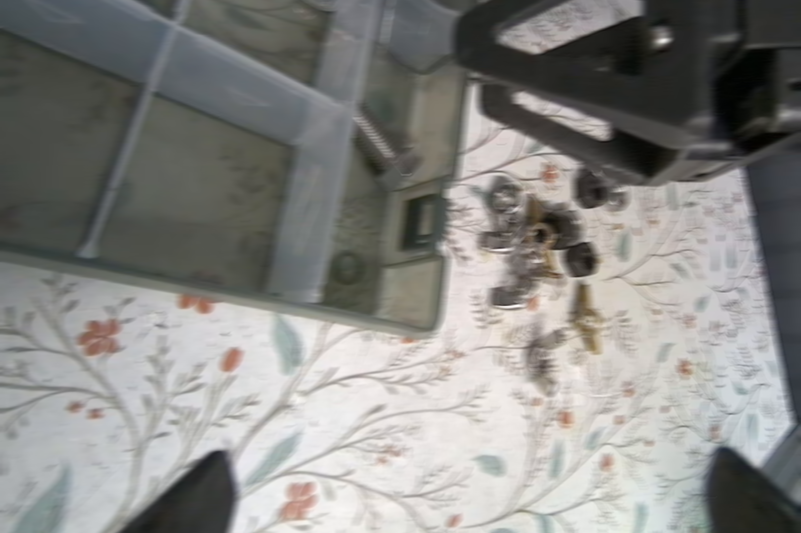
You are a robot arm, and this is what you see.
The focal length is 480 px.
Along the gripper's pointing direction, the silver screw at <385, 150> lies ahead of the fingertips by 173 mm.
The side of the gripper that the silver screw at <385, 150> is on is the left.
